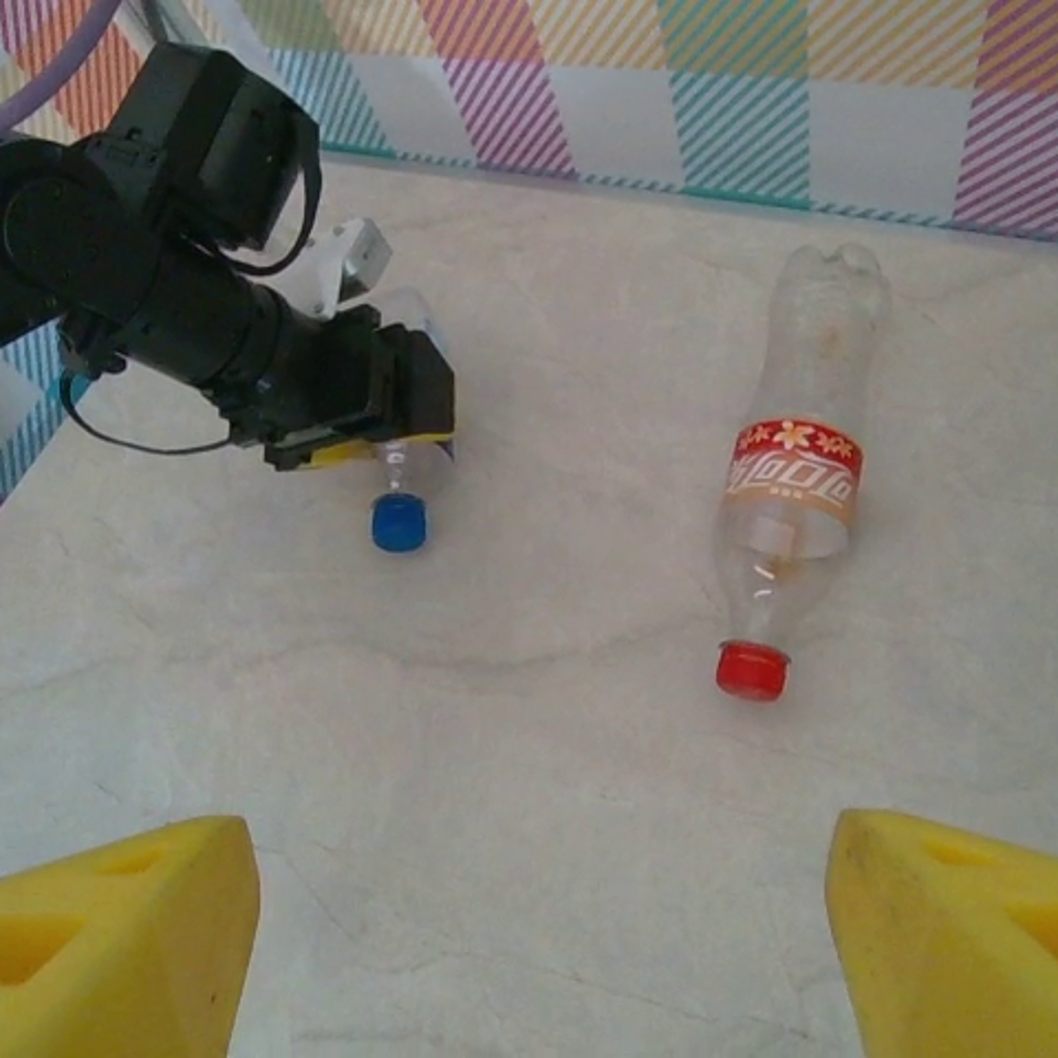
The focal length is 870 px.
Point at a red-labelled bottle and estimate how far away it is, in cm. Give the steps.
Position in the image: (796, 457)
Edges: (732, 459), (857, 483)
Size in pixels = sqrt((857 - 732)**2 + (483 - 459)**2) = 127 px
Actual size ~ 5.9 cm
Distance = focal length * actual size / size in pixels = 870 * 5.9 / 127 = 40.4 cm
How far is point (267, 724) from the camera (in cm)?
49.0
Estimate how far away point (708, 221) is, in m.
0.567
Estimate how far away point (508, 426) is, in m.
0.536
